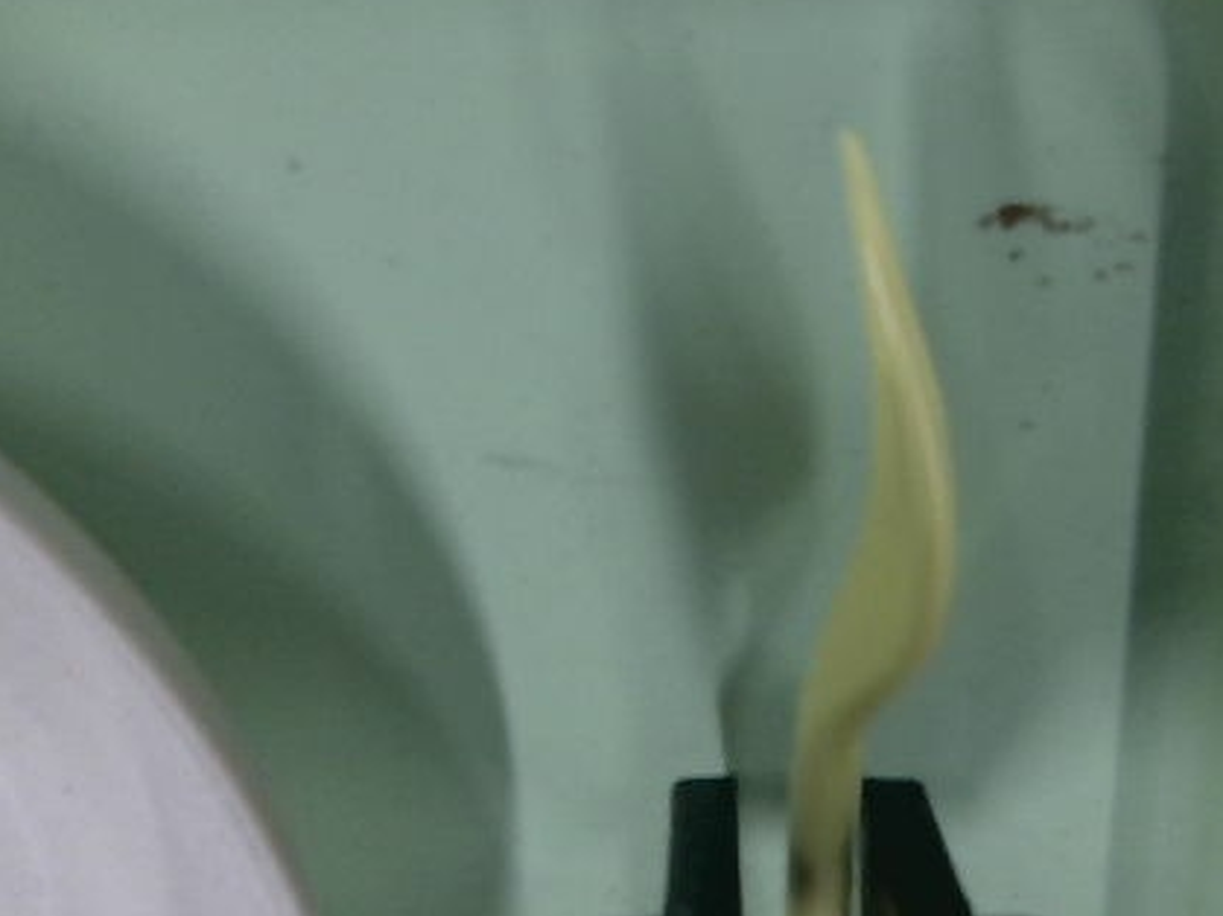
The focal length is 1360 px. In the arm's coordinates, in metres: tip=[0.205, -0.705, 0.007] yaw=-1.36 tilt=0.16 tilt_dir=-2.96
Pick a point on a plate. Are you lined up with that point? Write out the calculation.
Plate: pixel (21, 873)
Where the gripper would land: (799, 871)
Error right in the picture ~ -0.093 m
Error up in the picture ~ 0.000 m
Picture right, in the arm's axes = (cos(yaw), sin(yaw)) = (cos(-1.36), sin(-1.36)) = (0.209, -0.978)
Picture up, in the arm's axes = (-sin(yaw), cos(yaw)) = (0.978, 0.209)
Move = error right * picture right + error up * picture up = -0.093 * (0.209, -0.978) + 0.000 * (0.978, 0.209) = (-0.019, 0.091) m
Target = tip + move = (0.205, -0.705) + (-0.019, 0.091) = (0.186, -0.614) m
Length of the move = sqrt((-0.019)**2 + 0.091**2) = 0.093 m
Lined up (within 0.02 m)? 0.093 >= 0.02, so no
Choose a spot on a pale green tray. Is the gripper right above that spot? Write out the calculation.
Pale green tray: pixel (357, 217)
Where the gripper would land: (799, 871)
Error right in the picture ~ -0.046 m
Error up in the picture ~ 0.078 m
Picture right, in the arm's axes = (cos(yaw), sin(yaw)) = (cos(-1.36), sin(-1.36)) = (0.209, -0.978)
Picture up, in the arm's axes = (-sin(yaw), cos(yaw)) = (0.978, 0.209)
Move = error right * picture right + error up * picture up = -0.046 * (0.209, -0.978) + 0.078 * (0.978, 0.209) = (0.067, 0.061) m
Target = tip + move = (0.205, -0.705) + (0.067, 0.061) = (0.272, -0.644) m
Length of the move = sqrt(0.067**2 + 0.061**2) = 0.091 m
Lined up (within 0.02 m)? 0.091 >= 0.02, so no
